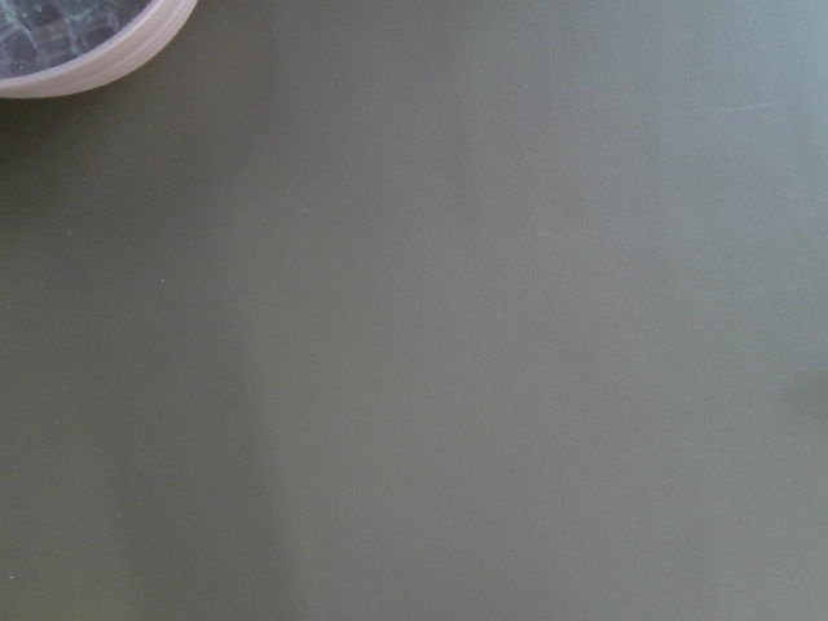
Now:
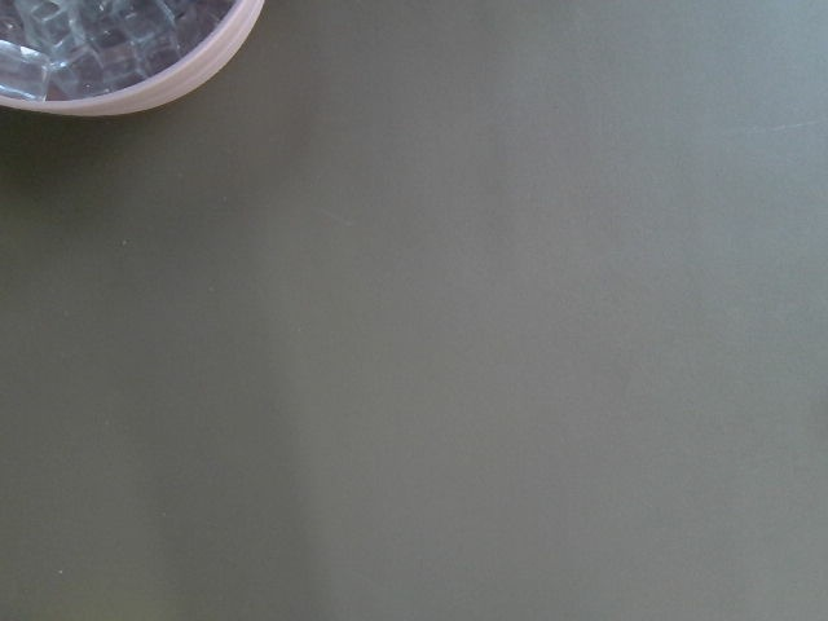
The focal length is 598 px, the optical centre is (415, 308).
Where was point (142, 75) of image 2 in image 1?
[77, 54]
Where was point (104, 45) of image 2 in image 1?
[37, 23]
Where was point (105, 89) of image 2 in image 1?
[39, 69]
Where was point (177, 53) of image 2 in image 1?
[115, 30]
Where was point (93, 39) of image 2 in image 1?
[26, 16]
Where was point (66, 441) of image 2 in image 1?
[14, 441]
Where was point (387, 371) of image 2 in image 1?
[349, 363]
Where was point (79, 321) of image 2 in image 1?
[24, 316]
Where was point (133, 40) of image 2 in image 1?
[68, 17]
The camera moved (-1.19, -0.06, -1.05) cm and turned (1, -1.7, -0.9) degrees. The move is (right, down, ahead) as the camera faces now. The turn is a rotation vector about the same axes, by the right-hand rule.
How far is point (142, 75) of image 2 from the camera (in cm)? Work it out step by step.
Match in image 1: (77, 54)
Lens distortion: small
Corrected for the turn = (77, 54) rotated by (-1, 1.7, 0.9) degrees = (106, 65)
Shift in x = 106 - 142 = -36 px
Pixels from centre = 106 - 415 = -309 px
Depth = (focal length * move right - pixels from centre * move ahead) / shift = (598 * (-1.19) - (-309) * (-1.05)) / (-36) = (-711.62 - 324.45) / (-36) = -1036.07 / (-36) = 28.8 cm
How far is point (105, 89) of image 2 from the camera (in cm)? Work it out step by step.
Match in image 1: (39, 69)
Lens distortion: small
Corrected for the turn = (39, 69) rotated by (-1, 1.7, 0.9) degrees = (69, 80)
Shift in x = 69 - 105 = -36 px
Pixels from centre = 69 - 415 = -346 px
Depth = (focal length * move right - pixels from centre * move ahead) / shift = (598 * (-1.19) - (-346) * (-1.05)) / (-36) = (-711.62 - 363.3) / (-36) = -1074.92 / (-36) = 29.9 cm
